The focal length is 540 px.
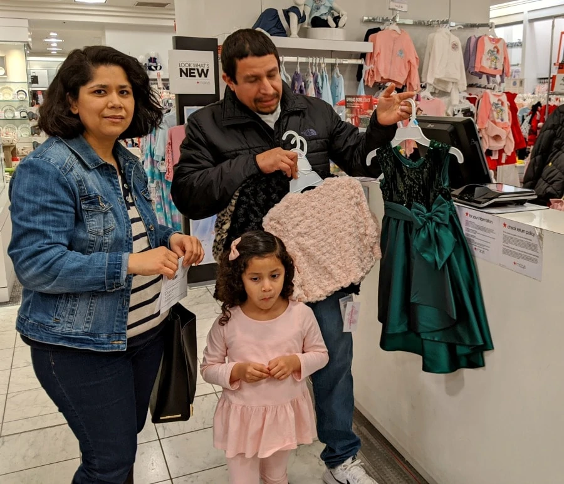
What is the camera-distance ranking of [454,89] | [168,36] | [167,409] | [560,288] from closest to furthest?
1. [560,288]
2. [167,409]
3. [454,89]
4. [168,36]

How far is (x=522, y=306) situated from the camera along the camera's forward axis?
1619 millimetres

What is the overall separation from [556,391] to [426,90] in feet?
13.9

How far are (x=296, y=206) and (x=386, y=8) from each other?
160 inches

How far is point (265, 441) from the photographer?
1.73m

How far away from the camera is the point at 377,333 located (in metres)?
2.45

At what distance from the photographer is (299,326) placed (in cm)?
176

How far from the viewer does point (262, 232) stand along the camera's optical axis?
1.70 metres

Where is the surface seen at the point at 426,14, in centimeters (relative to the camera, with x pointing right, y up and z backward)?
(144, 227, -535)

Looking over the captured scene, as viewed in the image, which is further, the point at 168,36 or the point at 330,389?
the point at 168,36

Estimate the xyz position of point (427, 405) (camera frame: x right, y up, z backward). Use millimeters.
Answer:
(576, -646, -2123)

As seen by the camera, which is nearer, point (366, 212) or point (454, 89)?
point (366, 212)

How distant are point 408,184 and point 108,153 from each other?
992 millimetres

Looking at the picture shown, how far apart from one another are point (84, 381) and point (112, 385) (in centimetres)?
8

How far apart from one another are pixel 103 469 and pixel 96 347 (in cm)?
37

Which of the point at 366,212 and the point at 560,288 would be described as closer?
the point at 560,288

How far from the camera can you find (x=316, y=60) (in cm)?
459

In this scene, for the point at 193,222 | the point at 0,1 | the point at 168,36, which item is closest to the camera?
the point at 193,222

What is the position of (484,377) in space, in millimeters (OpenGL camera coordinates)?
(677, -455, -1798)

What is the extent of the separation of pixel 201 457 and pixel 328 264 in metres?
1.20

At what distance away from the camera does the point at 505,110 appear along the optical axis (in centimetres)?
522

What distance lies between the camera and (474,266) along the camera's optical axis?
5.87 ft

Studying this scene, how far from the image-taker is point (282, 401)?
5.77 ft
